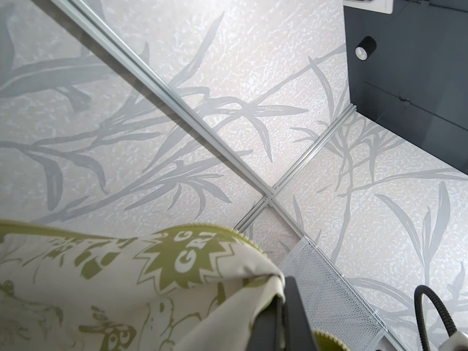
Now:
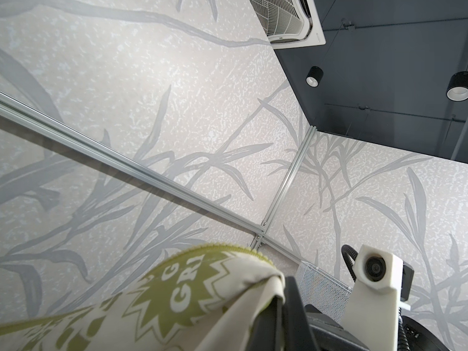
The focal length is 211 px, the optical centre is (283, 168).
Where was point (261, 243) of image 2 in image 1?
[267, 204]
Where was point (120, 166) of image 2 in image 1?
[154, 88]
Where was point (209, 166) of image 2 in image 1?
[240, 115]
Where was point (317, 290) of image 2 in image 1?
[310, 266]
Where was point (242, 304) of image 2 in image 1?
on the gripper
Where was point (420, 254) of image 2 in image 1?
[423, 270]
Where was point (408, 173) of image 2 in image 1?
[440, 187]
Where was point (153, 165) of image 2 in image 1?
[186, 97]
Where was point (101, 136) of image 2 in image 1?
[141, 49]
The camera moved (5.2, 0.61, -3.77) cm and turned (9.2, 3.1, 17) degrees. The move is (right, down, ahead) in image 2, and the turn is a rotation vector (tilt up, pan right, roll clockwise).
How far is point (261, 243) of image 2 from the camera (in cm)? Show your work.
In image 1: (267, 204)
Lens distortion: small
Corrected for the turn = (267, 204) rotated by (-9.2, -3.1, -17) degrees = (272, 245)
Shift in x = 272 - 261 = 11 px
Pixels from centre = 272 - 283 = -11 px
Depth = (focal length * move right - pixels from centre * move ahead) / shift = (211 * 5.2 - (-11) * (-3.77)) / 11 = (1097.2 - 41.47) / 11 = 1055.73 / 11 = 96.0 cm
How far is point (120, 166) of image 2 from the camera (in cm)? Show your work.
In image 1: (154, 88)
Lens distortion: small, but non-square pixels can throw off triangulation
Estimated depth: about 45.4 cm
